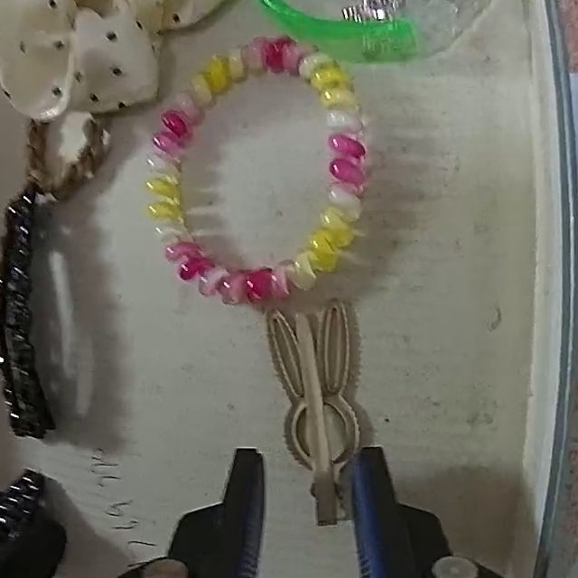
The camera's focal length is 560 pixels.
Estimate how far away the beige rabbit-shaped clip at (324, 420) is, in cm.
14.5
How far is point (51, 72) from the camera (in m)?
0.14
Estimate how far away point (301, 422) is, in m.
0.14
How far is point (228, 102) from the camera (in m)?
0.15
